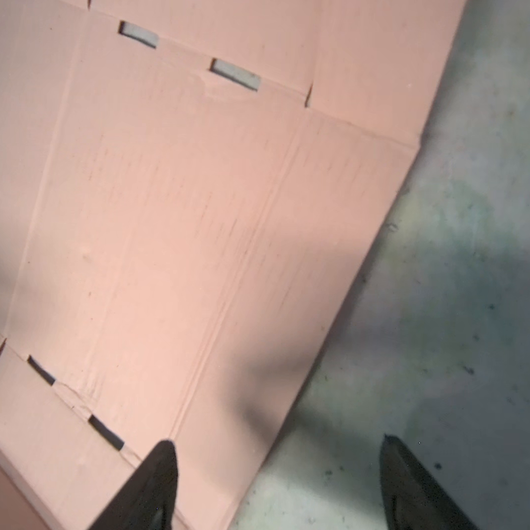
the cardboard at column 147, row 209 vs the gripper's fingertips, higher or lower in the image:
higher
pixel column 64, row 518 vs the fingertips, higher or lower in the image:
lower
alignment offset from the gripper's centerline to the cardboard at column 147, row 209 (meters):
left 0.047; up 0.046
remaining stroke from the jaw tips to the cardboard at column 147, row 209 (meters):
0.065
